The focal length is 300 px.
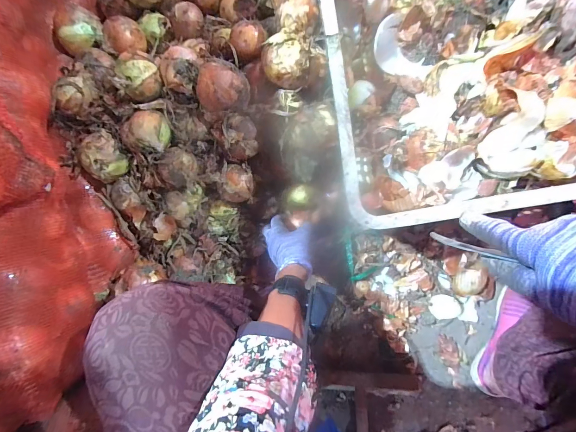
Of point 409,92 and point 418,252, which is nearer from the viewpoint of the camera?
point 409,92

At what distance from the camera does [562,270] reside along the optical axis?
0.192 meters

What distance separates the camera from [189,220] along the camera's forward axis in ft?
1.902

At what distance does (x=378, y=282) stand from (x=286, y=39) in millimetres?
478

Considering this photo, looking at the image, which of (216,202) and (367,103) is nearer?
(367,103)

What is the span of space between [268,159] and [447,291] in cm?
44.7

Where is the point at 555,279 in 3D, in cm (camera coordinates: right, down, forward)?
(17.5, 4.1, 19.5)

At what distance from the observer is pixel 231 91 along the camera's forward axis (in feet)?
1.561

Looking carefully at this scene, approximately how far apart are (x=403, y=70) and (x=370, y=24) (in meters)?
0.127

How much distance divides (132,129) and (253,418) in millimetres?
478

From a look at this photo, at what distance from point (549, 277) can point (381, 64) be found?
46.6 centimetres

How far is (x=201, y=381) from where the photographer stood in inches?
11.27

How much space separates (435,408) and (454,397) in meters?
0.043

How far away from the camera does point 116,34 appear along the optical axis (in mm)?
577

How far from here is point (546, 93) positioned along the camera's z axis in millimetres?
402

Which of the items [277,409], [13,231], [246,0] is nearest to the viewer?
[277,409]

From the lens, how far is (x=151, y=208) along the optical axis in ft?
1.904

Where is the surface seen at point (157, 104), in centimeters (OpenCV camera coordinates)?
(-22.7, -19.3, 51.8)

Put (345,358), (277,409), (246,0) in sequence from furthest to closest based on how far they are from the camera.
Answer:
(345,358)
(246,0)
(277,409)

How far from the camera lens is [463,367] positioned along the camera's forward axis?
0.587 m

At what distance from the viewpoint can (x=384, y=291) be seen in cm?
61.5

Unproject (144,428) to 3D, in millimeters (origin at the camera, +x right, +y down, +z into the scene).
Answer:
(-125, 185, 259)

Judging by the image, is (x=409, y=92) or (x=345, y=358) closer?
(x=409, y=92)
